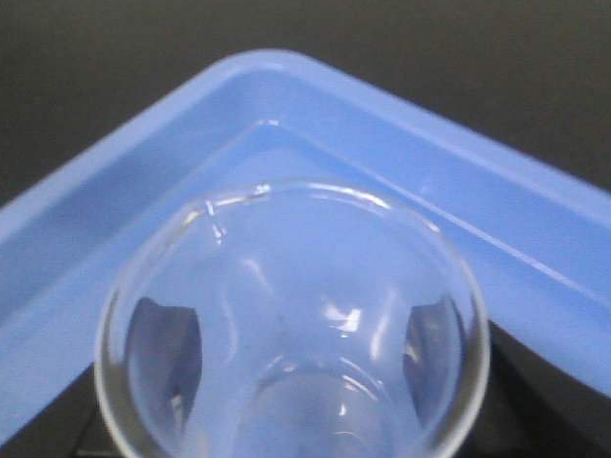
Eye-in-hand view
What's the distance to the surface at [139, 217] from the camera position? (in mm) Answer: roughly 223 mm
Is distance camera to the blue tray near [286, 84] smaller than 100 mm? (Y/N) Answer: N
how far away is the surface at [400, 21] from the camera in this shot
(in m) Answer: roughly 0.342 m
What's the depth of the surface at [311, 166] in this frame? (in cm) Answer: roughly 25.4 cm
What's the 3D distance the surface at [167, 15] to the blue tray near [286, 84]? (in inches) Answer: roughly 6.9 in
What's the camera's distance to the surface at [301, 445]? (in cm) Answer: roughly 11.9 cm
